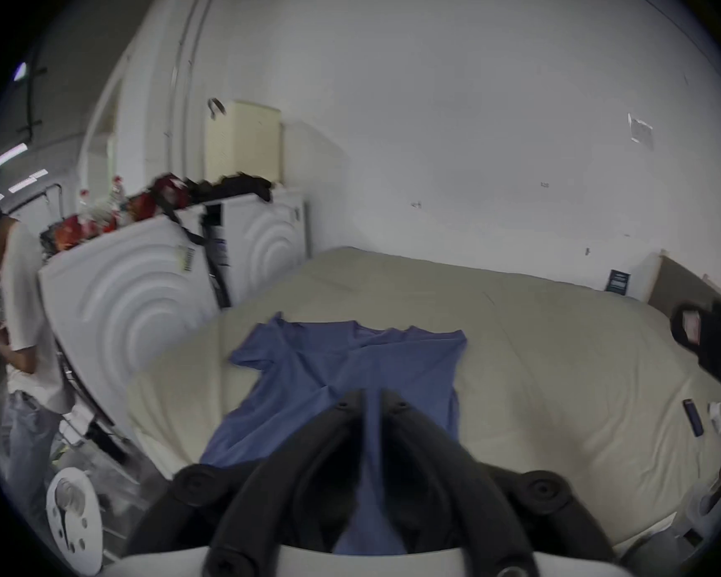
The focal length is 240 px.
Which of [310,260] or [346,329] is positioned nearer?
[346,329]

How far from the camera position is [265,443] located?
301mm

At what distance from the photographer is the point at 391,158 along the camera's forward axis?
1084 millimetres

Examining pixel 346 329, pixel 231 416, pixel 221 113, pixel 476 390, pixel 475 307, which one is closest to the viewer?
pixel 231 416

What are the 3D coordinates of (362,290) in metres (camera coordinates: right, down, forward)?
(0.006, 0.008, 0.813)

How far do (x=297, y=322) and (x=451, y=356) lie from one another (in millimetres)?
407

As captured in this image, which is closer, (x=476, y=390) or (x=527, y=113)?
(x=476, y=390)

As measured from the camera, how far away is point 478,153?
3.012 feet

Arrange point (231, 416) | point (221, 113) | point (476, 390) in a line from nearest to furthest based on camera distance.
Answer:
point (231, 416) → point (476, 390) → point (221, 113)

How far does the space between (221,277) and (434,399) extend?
33.90 inches

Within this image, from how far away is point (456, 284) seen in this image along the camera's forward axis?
2.868 feet

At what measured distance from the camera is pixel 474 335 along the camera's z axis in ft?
1.880

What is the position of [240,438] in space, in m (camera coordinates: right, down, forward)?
(-0.200, 0.241, 0.304)

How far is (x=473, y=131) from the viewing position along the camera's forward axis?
0.881 m

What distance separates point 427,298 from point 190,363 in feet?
2.360

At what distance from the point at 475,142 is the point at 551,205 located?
489 millimetres

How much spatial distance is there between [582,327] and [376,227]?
107.8 cm

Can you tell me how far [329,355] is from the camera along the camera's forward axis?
19.47 inches

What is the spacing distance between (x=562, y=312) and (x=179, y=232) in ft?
4.339

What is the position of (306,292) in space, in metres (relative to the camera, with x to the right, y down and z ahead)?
(-0.184, 0.015, 0.796)

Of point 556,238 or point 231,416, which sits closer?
point 231,416

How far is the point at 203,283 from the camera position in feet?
2.322

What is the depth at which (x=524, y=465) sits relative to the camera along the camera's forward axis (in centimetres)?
24.7
